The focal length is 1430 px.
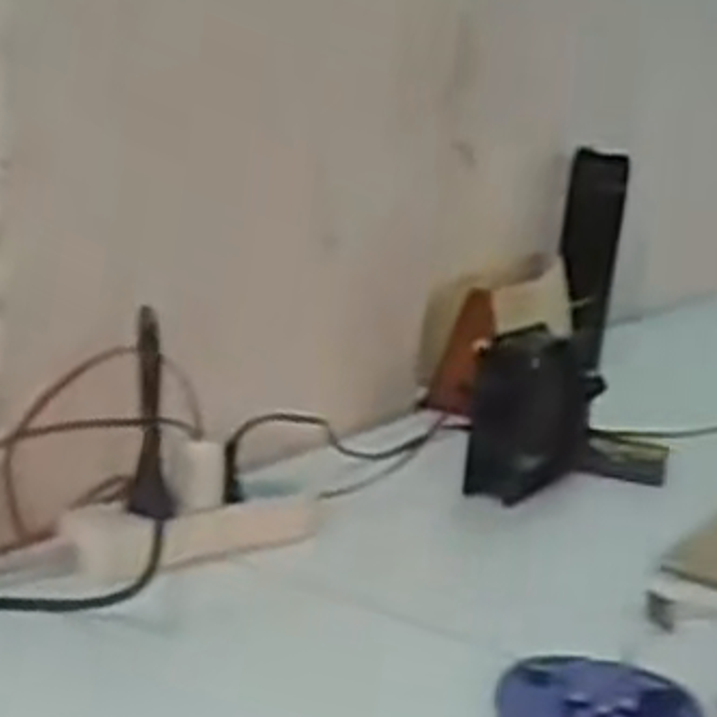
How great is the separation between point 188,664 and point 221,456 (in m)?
0.179

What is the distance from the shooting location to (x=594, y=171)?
1518mm

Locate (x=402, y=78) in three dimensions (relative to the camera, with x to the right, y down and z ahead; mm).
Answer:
(34, -205, 1081)

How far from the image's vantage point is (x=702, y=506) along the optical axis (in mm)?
1065

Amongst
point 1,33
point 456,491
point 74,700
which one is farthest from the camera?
point 456,491

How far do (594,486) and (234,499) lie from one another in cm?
32.0

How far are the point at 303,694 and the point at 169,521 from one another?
18.8 cm

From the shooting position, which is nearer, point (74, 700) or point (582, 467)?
point (74, 700)

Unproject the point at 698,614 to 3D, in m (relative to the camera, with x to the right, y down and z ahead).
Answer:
(0.205, 0.154, 0.842)

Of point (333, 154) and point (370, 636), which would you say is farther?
point (333, 154)

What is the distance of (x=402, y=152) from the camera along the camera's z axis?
1.223 m

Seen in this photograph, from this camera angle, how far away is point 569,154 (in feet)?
4.746

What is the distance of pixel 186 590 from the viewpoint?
31.75 inches

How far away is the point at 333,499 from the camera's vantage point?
3.127 feet

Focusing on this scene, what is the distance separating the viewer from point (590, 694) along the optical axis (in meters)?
0.680

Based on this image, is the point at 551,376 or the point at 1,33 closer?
the point at 1,33

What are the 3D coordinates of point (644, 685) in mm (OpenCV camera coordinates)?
(145, 166, 710)

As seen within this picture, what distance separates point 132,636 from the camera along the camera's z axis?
749 millimetres

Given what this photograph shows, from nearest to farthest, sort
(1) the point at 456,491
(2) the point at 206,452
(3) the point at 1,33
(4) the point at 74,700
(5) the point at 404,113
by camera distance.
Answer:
1. (4) the point at 74,700
2. (3) the point at 1,33
3. (2) the point at 206,452
4. (1) the point at 456,491
5. (5) the point at 404,113

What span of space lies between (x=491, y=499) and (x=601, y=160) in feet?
1.953

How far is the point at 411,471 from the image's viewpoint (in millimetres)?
1061

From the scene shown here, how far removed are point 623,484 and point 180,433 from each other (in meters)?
0.388

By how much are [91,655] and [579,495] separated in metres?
0.454
